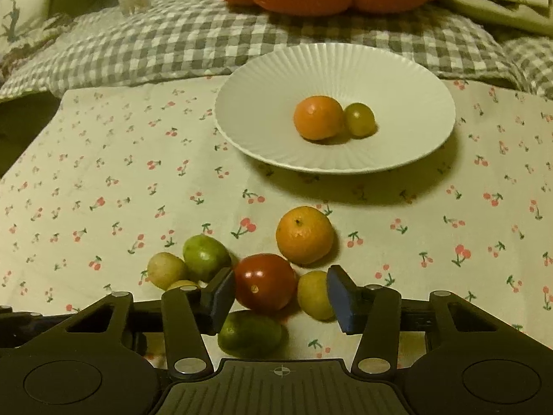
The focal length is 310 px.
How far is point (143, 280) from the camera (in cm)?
19.9
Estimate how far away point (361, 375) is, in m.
0.056
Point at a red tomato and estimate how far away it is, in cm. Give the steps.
Position in the image: (265, 282)
Edge pixels: (264, 253), (268, 314)
Size in pixels = sqrt((268 - 264)^2 + (314 - 253)^2) = 61 px
True size ≈ 3.4 cm
Distance = focal length * true size / size in pixels = 310 * 3.4 / 61 = 17.3 cm
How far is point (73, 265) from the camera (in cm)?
21.4
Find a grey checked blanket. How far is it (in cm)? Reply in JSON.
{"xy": [182, 34], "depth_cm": 37.7}
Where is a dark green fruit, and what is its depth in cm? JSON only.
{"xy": [249, 333], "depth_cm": 15.1}
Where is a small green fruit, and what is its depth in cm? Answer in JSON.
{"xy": [360, 119], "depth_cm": 25.5}
